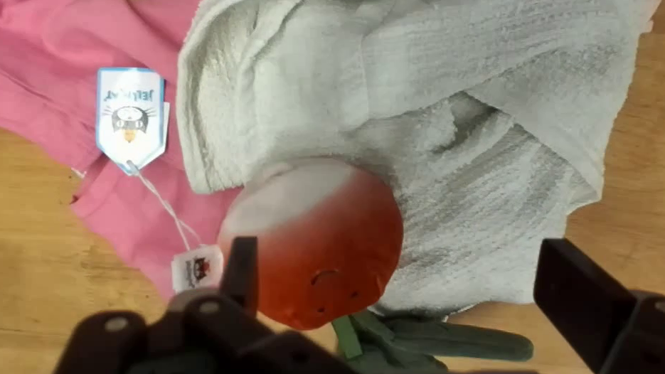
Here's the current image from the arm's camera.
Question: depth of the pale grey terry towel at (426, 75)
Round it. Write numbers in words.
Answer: twenty-two centimetres

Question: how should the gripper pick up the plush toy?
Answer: squeeze it gently around its round body and avoid pulling on the tag string.

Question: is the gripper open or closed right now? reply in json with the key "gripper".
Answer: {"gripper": "open"}

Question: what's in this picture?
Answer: a gripper is over a round red and white plush toy with tags, lying with a pale towel and some pink fabric on a wooden surface.

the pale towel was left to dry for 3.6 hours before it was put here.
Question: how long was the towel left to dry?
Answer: 3.6 hours

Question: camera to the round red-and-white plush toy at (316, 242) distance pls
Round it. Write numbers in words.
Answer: twenty-one centimetres

